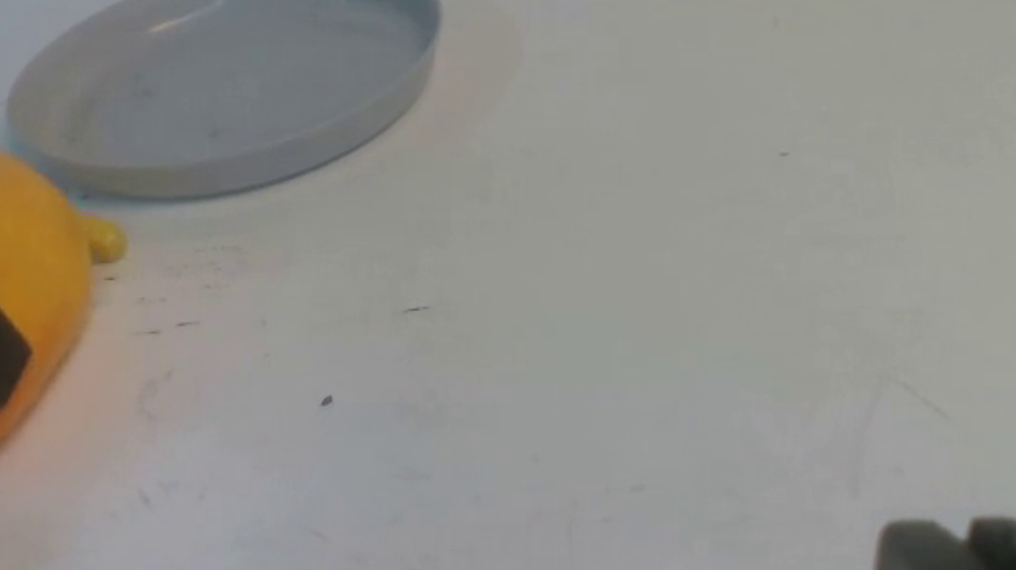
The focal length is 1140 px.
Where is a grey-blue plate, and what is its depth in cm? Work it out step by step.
Pixel: (235, 77)
Edges: (16, 133), (439, 27)
Size in the image = √((439 - 16)² + (133 - 27)²) = 436 px
Actual size ≈ 17.7 cm
Distance = focal length × actual size / size in the image = 1140 × 17.7 / 436 = 46.3 cm
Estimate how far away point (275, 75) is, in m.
0.49
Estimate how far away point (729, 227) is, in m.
0.38
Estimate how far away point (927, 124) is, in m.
0.42
